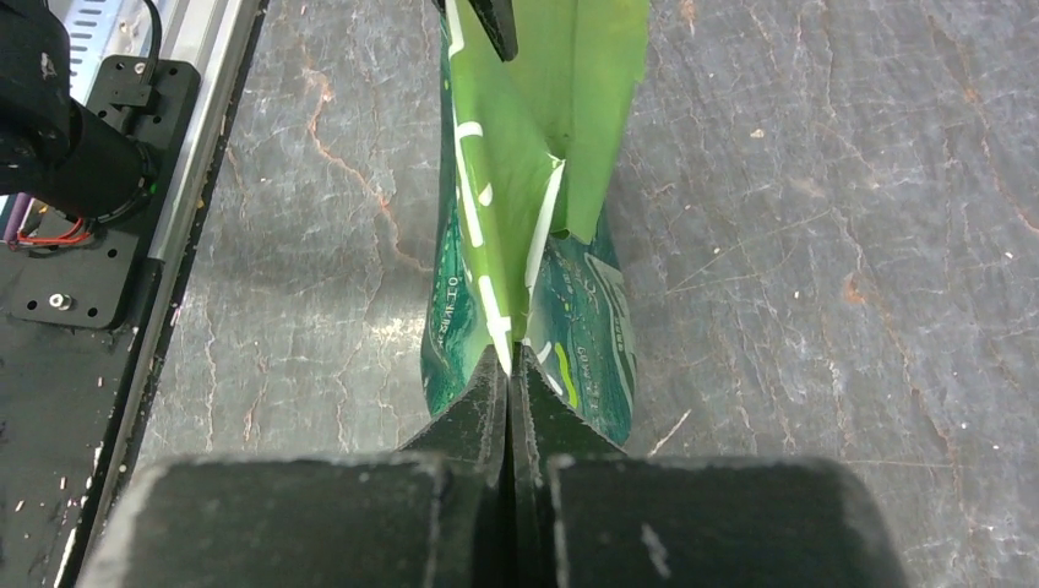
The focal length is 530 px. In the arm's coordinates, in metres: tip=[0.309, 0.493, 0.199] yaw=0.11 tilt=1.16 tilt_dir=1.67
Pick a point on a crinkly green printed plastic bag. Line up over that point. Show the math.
Crinkly green printed plastic bag: at (528, 282)
Going straight down, the gripper lands at: (505, 405)
Offset right in the picture ≈ 0.005 m
Offset up in the picture ≈ 0.021 m
Picture right, in the arm's axes = (cos(yaw), sin(yaw)) = (cos(0.11), sin(0.11)) = (0.994, 0.110)
Picture up, in the arm's axes = (-sin(yaw), cos(yaw)) = (-0.110, 0.994)
Move = offset right * picture right + offset up * picture up = 0.005 * (0.994, 0.110) + 0.021 * (-0.110, 0.994) = (0.003, 0.021) m
Goal = tip + move = (0.309, 0.493) + (0.003, 0.021) = (0.312, 0.514) m
Distance to move = sqrt(0.003^2 + 0.021^2) = 0.021 m
Lined up before the move (within 0.02 m)? 0.021 >= 0.02, so no
